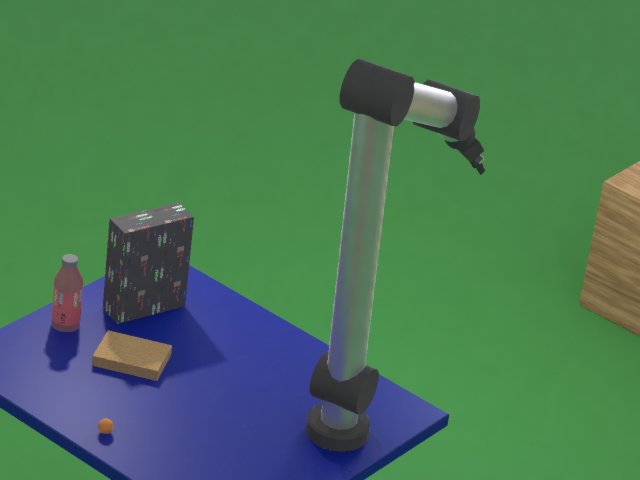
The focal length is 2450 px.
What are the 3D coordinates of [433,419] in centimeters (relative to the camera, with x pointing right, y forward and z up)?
(21.4, 462.0, -33.8)

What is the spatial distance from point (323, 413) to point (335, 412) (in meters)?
0.033

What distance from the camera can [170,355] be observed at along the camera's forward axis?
184.91 inches

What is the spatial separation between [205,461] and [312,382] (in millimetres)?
241

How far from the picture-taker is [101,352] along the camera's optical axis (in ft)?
15.234

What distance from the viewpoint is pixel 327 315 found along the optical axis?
6.102 meters

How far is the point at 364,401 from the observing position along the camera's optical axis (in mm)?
4471

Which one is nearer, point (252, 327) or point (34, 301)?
point (252, 327)

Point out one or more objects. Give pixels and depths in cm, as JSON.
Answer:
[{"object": "bottle", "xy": [67, 295], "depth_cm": 468.3}]

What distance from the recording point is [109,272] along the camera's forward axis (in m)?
4.751

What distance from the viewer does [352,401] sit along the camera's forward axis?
4.437m

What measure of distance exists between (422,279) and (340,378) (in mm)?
1874

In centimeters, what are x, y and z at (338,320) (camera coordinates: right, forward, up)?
(3.3, 437.4, -14.4)

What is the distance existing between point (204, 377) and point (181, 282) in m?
0.244

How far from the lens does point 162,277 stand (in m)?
4.775

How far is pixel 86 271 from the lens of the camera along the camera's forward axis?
6.149 meters

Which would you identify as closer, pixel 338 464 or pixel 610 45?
pixel 338 464
